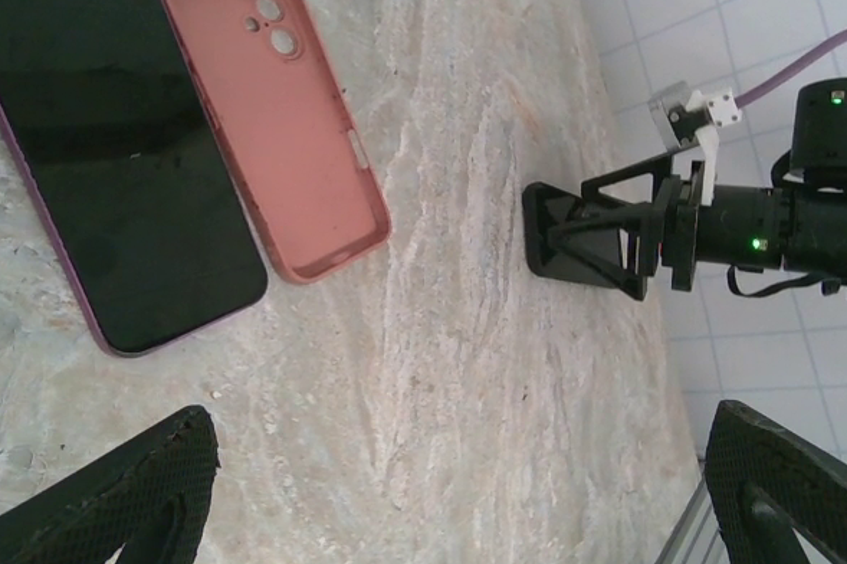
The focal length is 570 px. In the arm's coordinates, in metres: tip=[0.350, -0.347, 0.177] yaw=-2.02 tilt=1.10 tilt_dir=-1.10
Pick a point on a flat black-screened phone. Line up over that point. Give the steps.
Flat black-screened phone: at (127, 167)
Going straight down, the gripper lands at: (100, 426)
Error right in the image ≈ -0.010 m, ignoring height (the point only appears right of the landing spot because of the viewpoint)
Error up in the image ≈ 0.094 m
Image right, in the arm's axes = (cos(yaw), sin(yaw)) = (cos(-2.02), sin(-2.02)) = (-0.434, -0.901)
Image up, in the arm's axes = (-sin(yaw), cos(yaw)) = (0.901, -0.434)
Move = error right × image right + error up × image up = -0.010 × (-0.434, -0.901) + 0.094 × (0.901, -0.434) = (0.089, -0.032) m
Target = tip + move = (0.350, -0.347) + (0.089, -0.032) = (0.439, -0.379) m
Distance to move = √(0.089² + (-0.032)²) = 0.095 m
Lined up already (within 0.02 m)? 0.095 ≥ 0.02, so no
